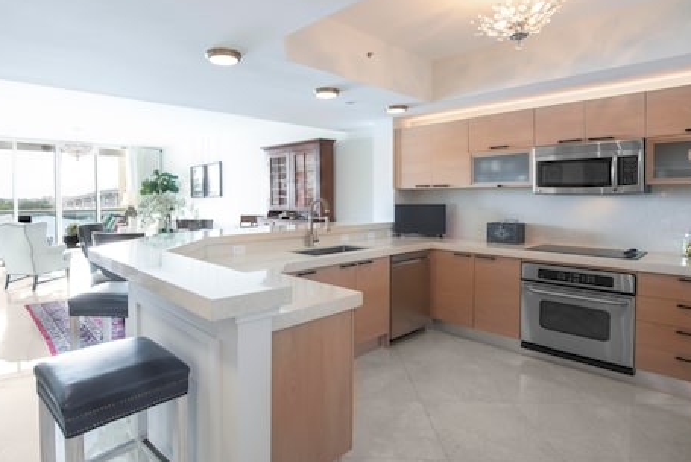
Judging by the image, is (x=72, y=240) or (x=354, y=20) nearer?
(x=354, y=20)

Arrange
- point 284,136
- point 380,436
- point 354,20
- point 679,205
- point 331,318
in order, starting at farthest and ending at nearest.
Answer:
point 284,136 → point 679,205 → point 354,20 → point 380,436 → point 331,318

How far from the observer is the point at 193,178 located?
8.79 meters

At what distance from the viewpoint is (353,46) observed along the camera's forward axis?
2.93 meters

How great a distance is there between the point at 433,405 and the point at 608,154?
232 cm

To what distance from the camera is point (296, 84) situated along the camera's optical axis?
9.93 feet

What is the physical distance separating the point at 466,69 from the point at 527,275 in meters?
1.83

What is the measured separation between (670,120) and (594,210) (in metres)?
0.90

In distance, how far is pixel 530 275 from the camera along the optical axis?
3.46m

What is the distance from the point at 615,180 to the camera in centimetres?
329

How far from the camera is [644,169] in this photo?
3200 millimetres

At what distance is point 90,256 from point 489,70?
11.0 feet

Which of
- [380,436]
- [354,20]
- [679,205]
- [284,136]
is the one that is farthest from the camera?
[284,136]

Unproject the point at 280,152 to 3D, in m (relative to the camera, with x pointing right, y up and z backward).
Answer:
(-1.05, 1.22, -5.98)

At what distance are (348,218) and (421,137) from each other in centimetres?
178

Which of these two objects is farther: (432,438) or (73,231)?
(73,231)

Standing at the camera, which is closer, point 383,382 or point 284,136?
point 383,382

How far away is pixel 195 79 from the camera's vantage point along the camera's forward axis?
2865mm

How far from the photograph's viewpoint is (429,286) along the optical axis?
402 cm

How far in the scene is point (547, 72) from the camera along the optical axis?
3.19m

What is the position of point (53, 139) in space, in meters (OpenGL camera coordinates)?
(-6.52, 2.04, -7.95)

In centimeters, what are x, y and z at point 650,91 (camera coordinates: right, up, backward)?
(216, 101, -310)

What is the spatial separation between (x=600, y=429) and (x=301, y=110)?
333 centimetres
